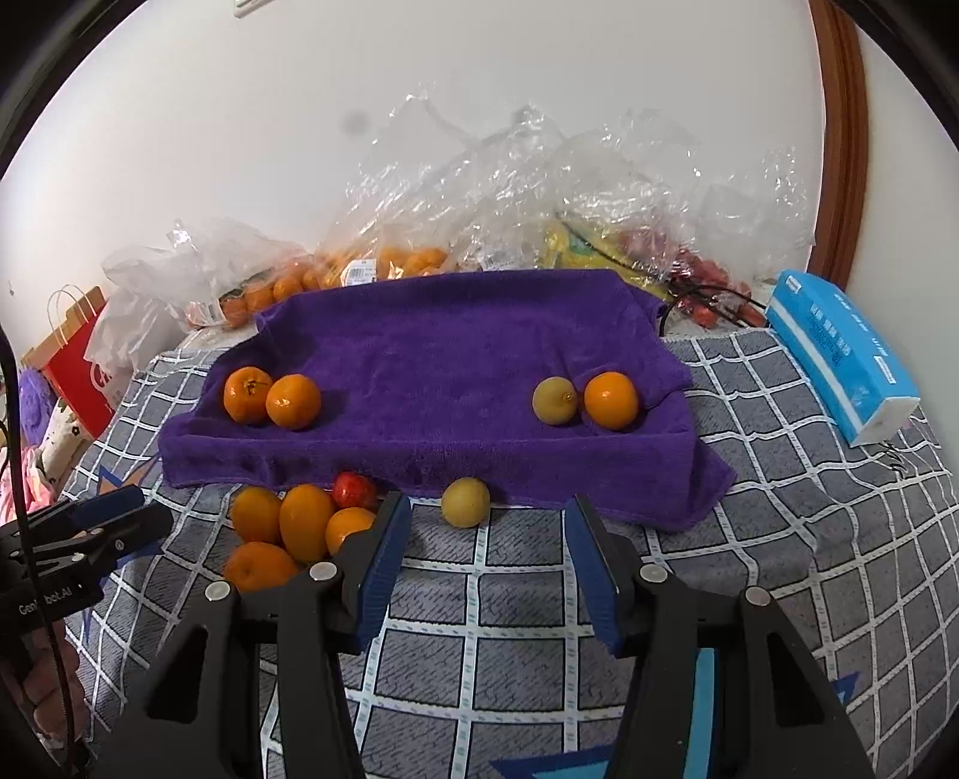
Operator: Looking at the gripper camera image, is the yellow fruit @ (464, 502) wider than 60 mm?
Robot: no
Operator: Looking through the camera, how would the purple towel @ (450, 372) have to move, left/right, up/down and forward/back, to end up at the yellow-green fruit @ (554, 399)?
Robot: 65 mm to the right / 21 mm down / 60 mm back
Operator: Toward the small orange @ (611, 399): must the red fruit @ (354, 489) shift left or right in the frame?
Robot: right
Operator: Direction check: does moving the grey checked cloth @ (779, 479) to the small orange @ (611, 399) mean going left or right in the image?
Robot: left
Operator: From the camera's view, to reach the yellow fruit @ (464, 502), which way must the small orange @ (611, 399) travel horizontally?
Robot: left
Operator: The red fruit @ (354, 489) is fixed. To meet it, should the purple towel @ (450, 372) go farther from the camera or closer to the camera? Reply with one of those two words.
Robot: closer
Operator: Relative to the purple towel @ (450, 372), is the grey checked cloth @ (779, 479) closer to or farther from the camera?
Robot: closer
